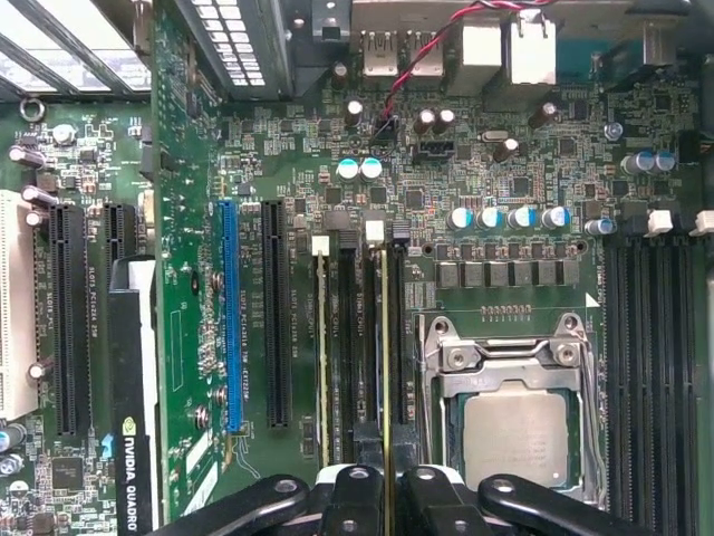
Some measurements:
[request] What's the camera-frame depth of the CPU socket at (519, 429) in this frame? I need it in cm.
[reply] 18.1
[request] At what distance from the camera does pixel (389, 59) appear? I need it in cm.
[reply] 16.8
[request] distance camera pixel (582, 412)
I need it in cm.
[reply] 18.5
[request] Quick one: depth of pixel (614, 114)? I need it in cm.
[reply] 19.0
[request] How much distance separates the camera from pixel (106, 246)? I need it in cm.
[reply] 17.0
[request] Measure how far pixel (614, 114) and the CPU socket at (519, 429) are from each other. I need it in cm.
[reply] 14.1
